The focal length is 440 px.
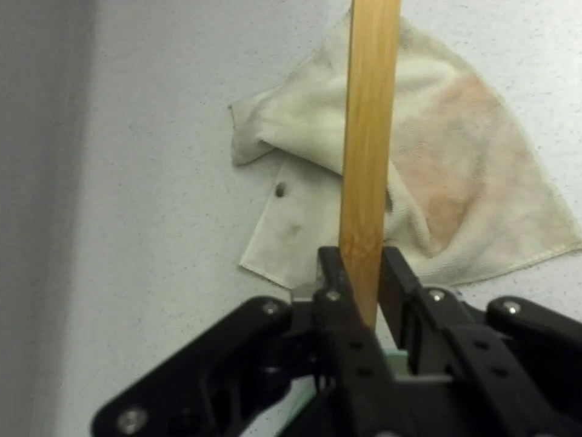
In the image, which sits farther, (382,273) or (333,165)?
(333,165)

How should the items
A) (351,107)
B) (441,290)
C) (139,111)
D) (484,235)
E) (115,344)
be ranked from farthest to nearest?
1. (139,111)
2. (115,344)
3. (484,235)
4. (351,107)
5. (441,290)

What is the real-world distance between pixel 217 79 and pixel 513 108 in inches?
11.27

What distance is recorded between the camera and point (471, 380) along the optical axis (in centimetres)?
8.9

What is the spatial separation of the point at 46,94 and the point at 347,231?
1.682ft

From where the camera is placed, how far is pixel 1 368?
465mm

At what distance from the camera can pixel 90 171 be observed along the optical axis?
52.4 centimetres

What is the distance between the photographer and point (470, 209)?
34.2cm

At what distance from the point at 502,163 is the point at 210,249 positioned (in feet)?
0.891

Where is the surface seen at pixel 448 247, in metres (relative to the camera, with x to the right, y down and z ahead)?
(0.119, 0.022, 0.342)

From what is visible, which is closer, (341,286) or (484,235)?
(341,286)

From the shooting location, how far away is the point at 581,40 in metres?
0.348

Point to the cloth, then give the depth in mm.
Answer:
(461, 152), 366 mm

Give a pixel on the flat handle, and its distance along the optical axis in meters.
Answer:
[367, 152], 0.158 meters

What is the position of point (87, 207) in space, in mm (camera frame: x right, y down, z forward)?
(-241, -13, 517)

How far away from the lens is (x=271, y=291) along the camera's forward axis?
16.29 inches

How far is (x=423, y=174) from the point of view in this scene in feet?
1.231

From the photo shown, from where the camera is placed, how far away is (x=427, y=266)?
347 mm

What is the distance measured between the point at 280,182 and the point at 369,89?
0.889ft
